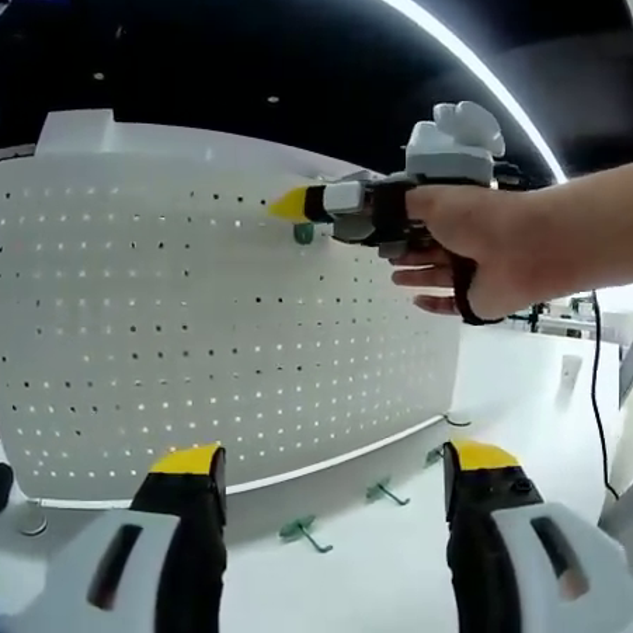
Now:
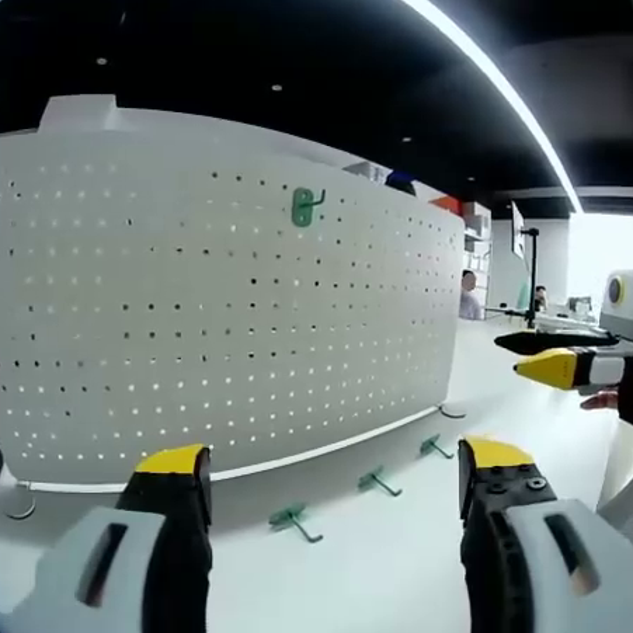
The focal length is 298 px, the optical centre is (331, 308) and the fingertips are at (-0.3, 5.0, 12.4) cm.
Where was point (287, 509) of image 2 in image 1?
[297, 521]
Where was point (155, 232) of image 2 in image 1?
[160, 254]
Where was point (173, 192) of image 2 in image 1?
[176, 215]
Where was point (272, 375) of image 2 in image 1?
[280, 391]
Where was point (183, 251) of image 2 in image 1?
[188, 274]
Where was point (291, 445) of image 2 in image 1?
[299, 459]
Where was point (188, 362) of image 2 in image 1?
[197, 381]
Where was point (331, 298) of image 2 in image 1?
[336, 313]
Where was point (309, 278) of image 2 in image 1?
[313, 295]
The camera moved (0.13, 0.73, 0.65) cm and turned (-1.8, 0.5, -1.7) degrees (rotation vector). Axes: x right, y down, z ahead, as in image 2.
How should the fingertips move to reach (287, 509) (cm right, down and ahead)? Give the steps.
Same point in image 1: (297, 521)
Lens distortion: too large to triangulate
Estimated depth ≈ 24.4 cm
Right of the camera ≈ -4.4 cm
Down from the camera ≈ 19.9 cm
From the fingertips = (right, down, depth) - fingertips = (-4.4, 19.9, 24.4) - (-0.3, 5.0, 12.4) = (-4.1, 14.9, 12.0) cm
Between the fingers? no
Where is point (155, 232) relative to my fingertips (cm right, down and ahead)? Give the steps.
Same point in image 1: (160, 254)
Lens distortion: too large to triangulate
Estimated depth ≈ 22.9 cm
Right of the camera ≈ -16.0 cm
Down from the camera ≈ -7.0 cm
From the fingertips = (right, down, depth) - fingertips = (-16.0, -7.0, 22.9) - (-0.3, 5.0, 12.4) = (-15.7, -12.0, 10.5) cm
Between the fingers? no
